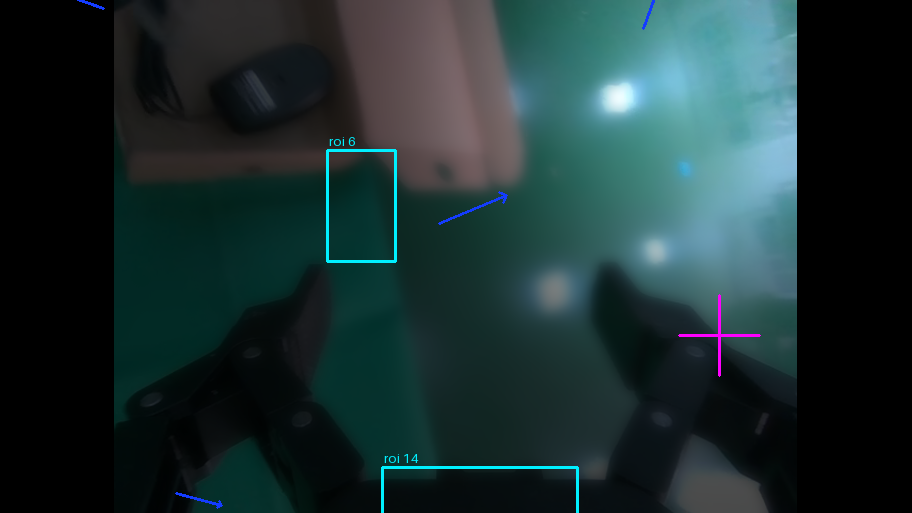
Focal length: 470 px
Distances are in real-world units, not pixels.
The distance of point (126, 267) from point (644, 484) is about 292 mm.
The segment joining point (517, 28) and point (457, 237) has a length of 234 mm.
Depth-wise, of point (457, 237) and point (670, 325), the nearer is point (670, 325).
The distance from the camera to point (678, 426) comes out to 83 mm.
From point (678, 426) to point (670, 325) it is 40 mm.
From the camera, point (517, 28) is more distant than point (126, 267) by 211 mm.
